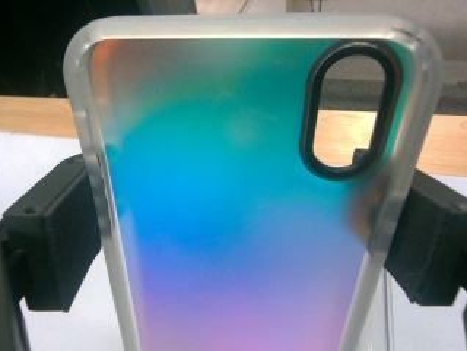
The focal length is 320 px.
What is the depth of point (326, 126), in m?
0.354
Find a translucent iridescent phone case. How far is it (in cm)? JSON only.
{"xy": [245, 244], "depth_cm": 8.9}
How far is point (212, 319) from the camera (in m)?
0.107
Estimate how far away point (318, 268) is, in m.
0.090
